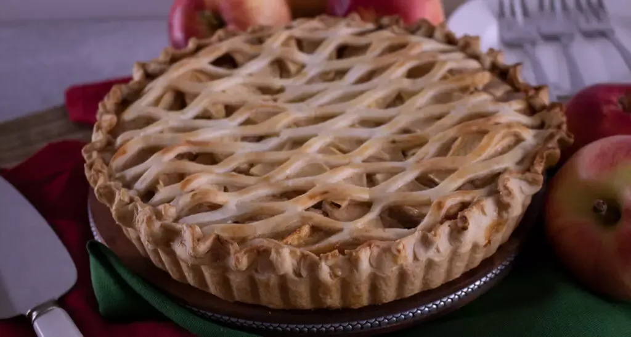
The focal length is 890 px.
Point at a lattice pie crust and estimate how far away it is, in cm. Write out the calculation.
Position in the image: (321, 160)
Endpoints: (87, 172), (568, 141)
Size in the image = √((568 - 87)² + (172 - 141)²) = 482 px
True size ≈ 25.0 cm
Distance = focal length · true size / size in the image = 890 · 25.0 / 482 = 46.2 cm
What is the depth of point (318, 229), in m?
0.43
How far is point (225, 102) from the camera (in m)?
0.51
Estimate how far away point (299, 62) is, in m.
0.54
